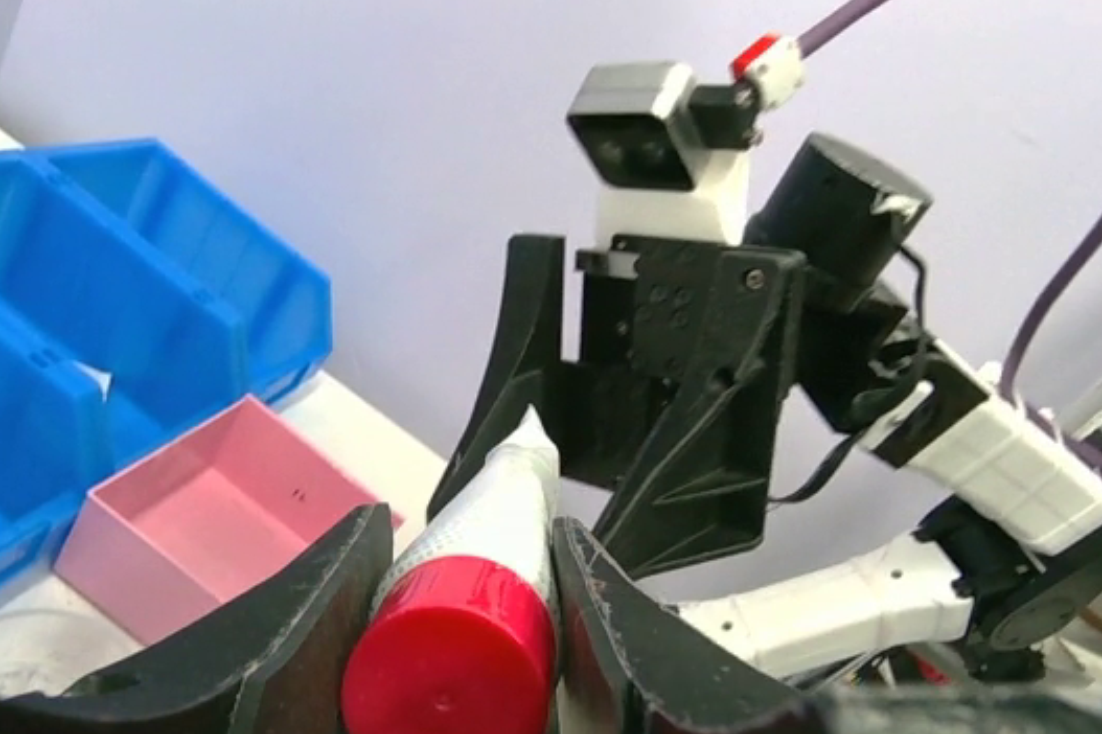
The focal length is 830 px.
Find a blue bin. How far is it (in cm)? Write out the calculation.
Position in the image: (279, 291)
Endpoints: (119, 143), (316, 365)
Apparent size = sqrt((316 - 119)^2 + (365 - 143)^2) = 297 px
Physical size ≈ 24.6 cm
Depth = focal length * physical size / apparent size = 830 * 24.6 / 297 = 68.7 cm
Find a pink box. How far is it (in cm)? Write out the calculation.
Position in the image: (214, 511)
Endpoints: (81, 593), (317, 451)
Apparent size = sqrt((317 - 81)^2 + (593 - 451)^2) = 275 px
Physical size ≈ 18.4 cm
Depth = focal length * physical size / apparent size = 830 * 18.4 / 275 = 55.5 cm
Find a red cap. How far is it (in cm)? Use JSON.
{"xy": [450, 672], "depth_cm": 10.3}
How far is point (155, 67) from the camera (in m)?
0.780
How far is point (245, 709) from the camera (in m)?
0.062
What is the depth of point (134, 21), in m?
0.766
